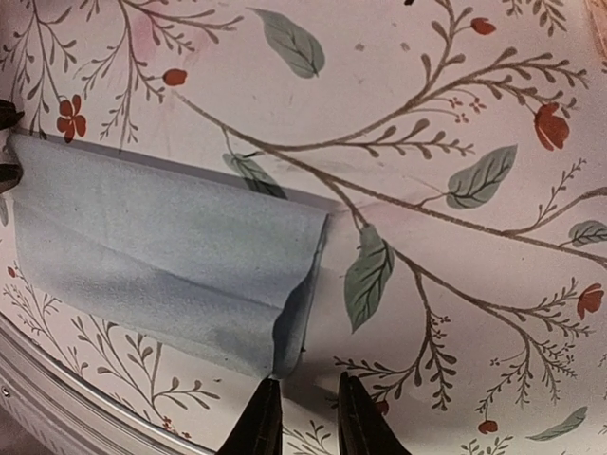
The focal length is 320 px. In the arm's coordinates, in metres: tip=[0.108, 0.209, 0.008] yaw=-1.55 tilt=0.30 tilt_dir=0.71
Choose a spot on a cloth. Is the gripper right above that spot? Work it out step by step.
Cloth: pixel (162, 257)
Going straight down, the gripper lands at: (311, 386)
Error right in the image ~ -0.045 m
Error up in the image ~ 0.043 m
Image right, in the arm's axes = (cos(yaw), sin(yaw)) = (cos(-1.55), sin(-1.55)) = (0.021, -1.000)
Image up, in the arm's axes = (-sin(yaw), cos(yaw)) = (1.000, 0.021)
Move = error right * image right + error up * image up = -0.045 * (0.021, -1.000) + 0.043 * (1.000, 0.021) = (0.042, 0.046) m
Goal = tip + move = (0.108, 0.209) + (0.042, 0.046) = (0.150, 0.255) m
Length of the move = sqrt(0.042**2 + 0.046**2) = 0.062 m
Lined up (within 0.02 m)? 0.062 >= 0.02, so no
